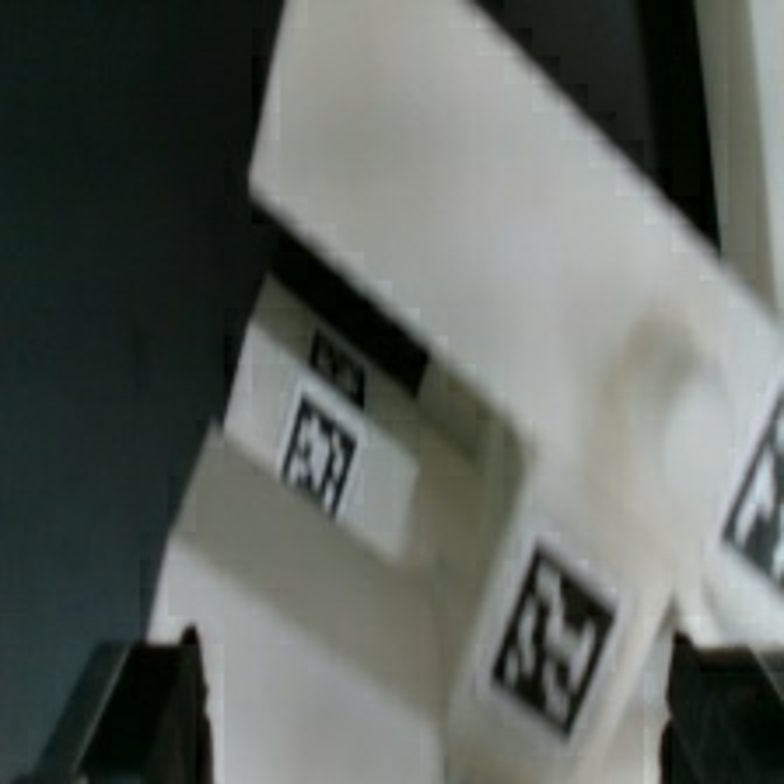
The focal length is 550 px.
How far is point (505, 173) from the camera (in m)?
0.093
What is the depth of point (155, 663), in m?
0.074
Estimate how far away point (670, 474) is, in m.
0.089
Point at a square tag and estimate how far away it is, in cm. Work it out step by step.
Pixel: (554, 642)
Edges: (510, 626), (598, 658)
Size in pixels = √((598 − 510)² + (658 − 626)²) = 94 px
Actual size ≈ 1.9 cm
Distance from the camera = focal length × actual size ÷ size in pixels = 550 × 1.9 ÷ 94 = 11.1 cm
